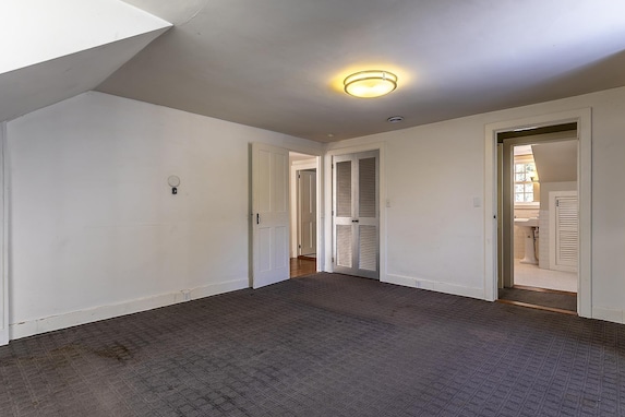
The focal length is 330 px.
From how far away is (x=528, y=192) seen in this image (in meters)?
7.49

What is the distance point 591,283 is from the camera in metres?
3.44

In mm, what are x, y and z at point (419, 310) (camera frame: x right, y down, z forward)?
(1229, 1174, 3768)

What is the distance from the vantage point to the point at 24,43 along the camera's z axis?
158 cm

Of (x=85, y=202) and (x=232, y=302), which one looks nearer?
(x=85, y=202)

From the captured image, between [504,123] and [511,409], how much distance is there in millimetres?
3249

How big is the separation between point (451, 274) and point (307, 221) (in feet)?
13.1

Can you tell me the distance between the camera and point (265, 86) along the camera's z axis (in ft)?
10.3

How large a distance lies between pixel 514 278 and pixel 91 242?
5935 mm

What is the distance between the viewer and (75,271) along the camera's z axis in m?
3.20

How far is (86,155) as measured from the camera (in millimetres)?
3270

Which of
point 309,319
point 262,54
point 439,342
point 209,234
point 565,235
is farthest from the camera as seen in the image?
point 565,235

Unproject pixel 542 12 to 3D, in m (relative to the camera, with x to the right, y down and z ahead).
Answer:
(1.37, -1.17, 1.95)

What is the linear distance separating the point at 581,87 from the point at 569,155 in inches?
108

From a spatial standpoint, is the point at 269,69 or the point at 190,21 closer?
the point at 190,21

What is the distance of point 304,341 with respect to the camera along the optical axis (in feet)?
9.48

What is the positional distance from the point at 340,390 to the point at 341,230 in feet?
12.3

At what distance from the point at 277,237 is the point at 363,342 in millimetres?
2550

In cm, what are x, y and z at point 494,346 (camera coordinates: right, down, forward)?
(154, 117, 278)

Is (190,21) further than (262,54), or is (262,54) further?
(262,54)

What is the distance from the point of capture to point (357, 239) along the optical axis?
556cm

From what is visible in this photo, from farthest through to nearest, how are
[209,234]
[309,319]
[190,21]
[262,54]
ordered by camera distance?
[209,234], [309,319], [262,54], [190,21]

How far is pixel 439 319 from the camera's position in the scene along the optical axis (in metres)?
3.47
